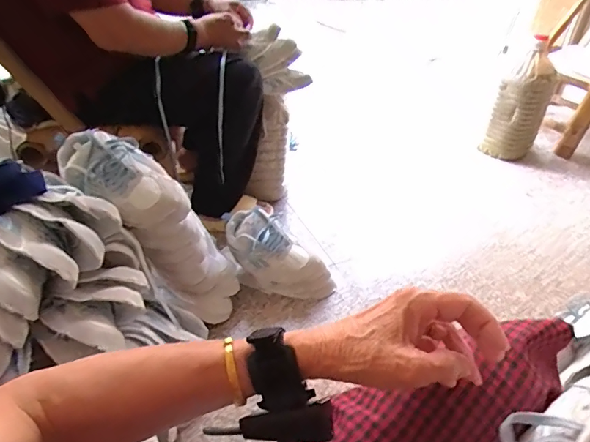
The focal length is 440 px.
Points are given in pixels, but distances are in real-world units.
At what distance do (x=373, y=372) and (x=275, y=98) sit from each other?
951 millimetres

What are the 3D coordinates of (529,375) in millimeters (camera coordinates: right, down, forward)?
(205, 135, 383)

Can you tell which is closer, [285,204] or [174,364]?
[174,364]

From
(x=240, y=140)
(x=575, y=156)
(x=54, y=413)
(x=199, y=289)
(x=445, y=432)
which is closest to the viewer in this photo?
(x=54, y=413)

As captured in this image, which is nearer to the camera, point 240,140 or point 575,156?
point 240,140

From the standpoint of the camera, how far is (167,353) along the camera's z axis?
12.92 inches

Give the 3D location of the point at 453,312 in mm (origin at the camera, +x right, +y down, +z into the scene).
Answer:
(123, 71, 341)

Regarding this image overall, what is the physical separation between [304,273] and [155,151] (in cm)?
46.8

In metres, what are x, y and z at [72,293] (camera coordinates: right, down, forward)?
(-0.347, 0.113, 0.686)

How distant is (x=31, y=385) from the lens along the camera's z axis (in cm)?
30.6

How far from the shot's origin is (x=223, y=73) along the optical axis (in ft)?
3.529

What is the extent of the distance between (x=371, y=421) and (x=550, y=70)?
1.449m

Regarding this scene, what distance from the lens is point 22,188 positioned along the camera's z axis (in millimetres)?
657

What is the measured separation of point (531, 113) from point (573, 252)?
1.776ft

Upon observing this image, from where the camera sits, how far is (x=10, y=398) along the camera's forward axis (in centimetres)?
29.4

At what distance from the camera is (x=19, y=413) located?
28.6 cm

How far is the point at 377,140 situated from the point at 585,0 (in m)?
0.934

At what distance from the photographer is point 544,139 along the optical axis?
66.15 inches

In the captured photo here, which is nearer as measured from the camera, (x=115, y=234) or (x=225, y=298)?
(x=115, y=234)

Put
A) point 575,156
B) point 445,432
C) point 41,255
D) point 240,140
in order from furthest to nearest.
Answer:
point 575,156 → point 240,140 → point 41,255 → point 445,432

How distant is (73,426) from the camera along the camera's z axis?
29.7cm

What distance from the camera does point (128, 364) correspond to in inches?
12.51

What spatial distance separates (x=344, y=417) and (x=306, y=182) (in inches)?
50.05
